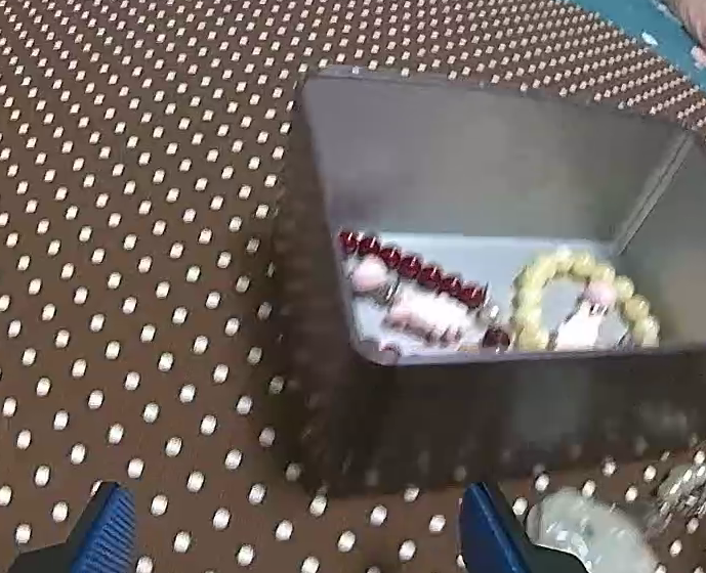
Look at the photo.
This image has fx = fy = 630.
estimated depth of the metal tin at (505,405): 135 mm
estimated depth of the spot at (196,65): 281 mm
estimated depth of the spot at (263,150): 249 mm
estimated depth of the spot at (208,95): 267 mm
estimated depth of the spot at (126,94): 258 mm
